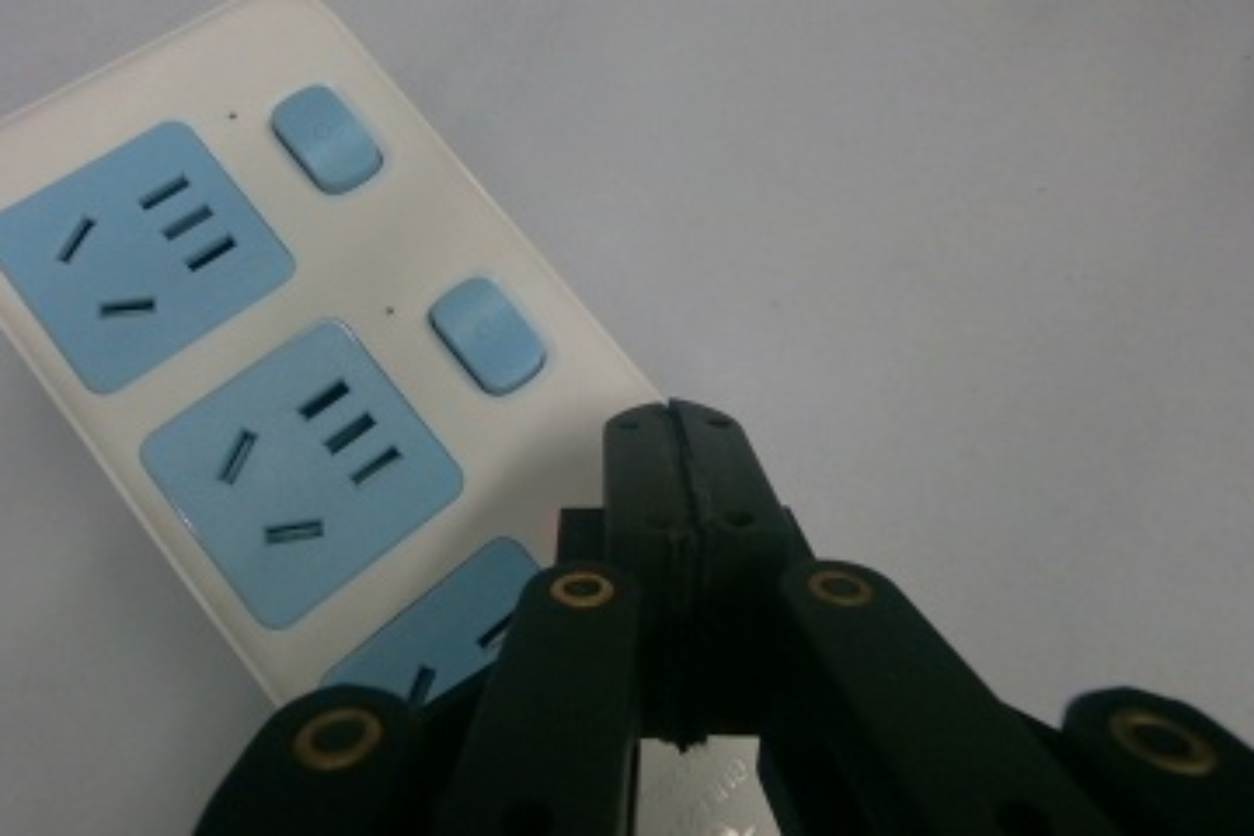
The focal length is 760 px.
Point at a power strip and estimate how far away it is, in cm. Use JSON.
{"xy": [207, 402], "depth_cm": 11.0}
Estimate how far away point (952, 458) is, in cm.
15.4
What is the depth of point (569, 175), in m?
0.16
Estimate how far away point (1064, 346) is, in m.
0.16
